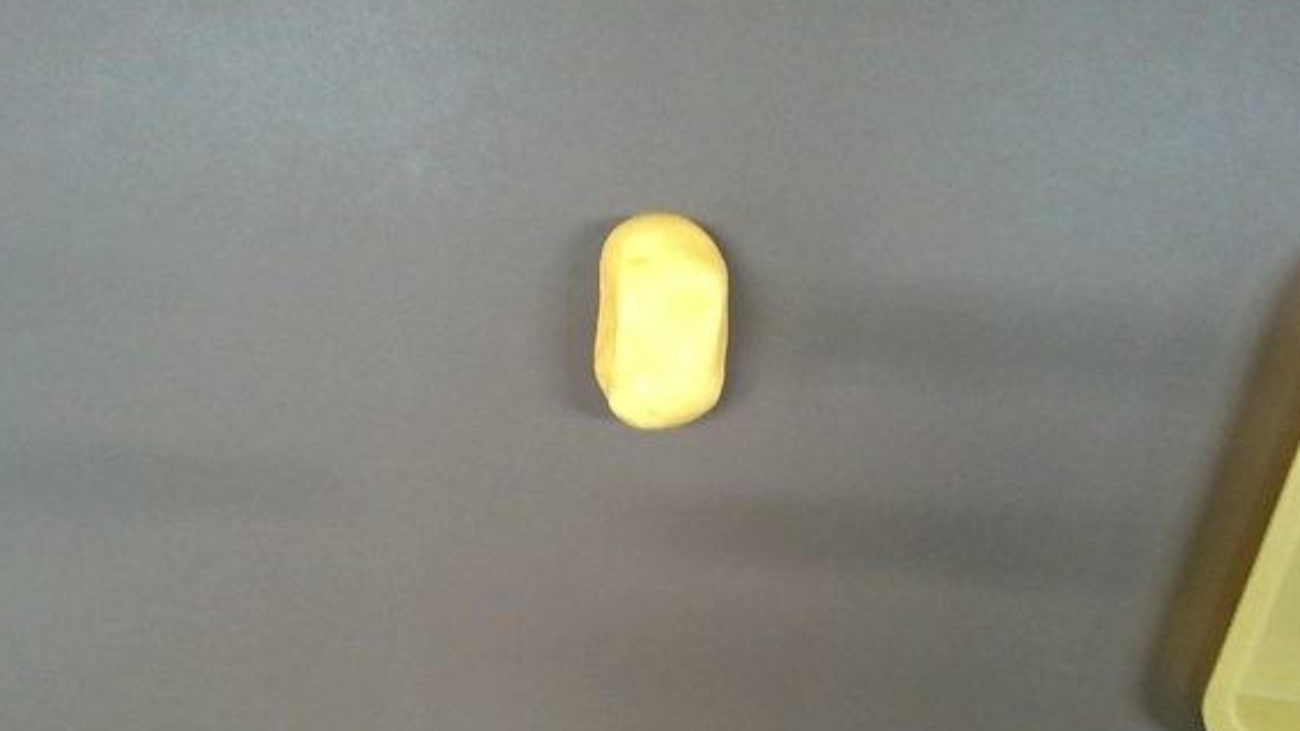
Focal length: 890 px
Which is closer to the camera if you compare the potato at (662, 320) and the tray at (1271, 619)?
The potato
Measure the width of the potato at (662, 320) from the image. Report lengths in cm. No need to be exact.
6 centimeters
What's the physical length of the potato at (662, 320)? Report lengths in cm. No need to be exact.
9 centimeters
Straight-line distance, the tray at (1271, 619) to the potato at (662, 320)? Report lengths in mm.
341 millimeters
